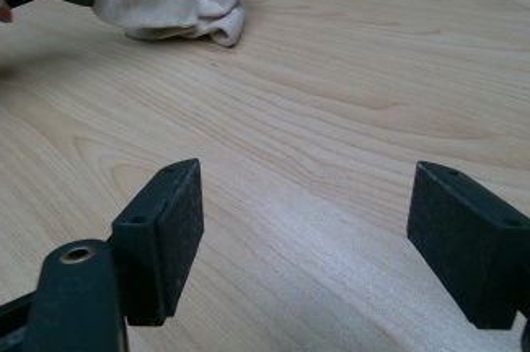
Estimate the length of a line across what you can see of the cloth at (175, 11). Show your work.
Real span ≈ 12.3 cm
Opposite edges: (93, 11), (243, 11)
Span in pixels = 243 − 93 = 150 px
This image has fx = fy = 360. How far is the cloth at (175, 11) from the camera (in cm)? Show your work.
Depth = focal length × real span ÷ span in pixels = 360 × 12.3 ÷ 150 = 29.5 cm
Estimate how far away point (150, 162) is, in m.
0.20
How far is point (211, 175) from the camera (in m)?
0.18
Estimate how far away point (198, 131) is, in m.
0.21
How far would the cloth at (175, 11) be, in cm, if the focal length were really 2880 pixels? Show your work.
Depth = focal length × real span ÷ span in pixels = 2880 × 12.3 ÷ 150 = 236.2 cm
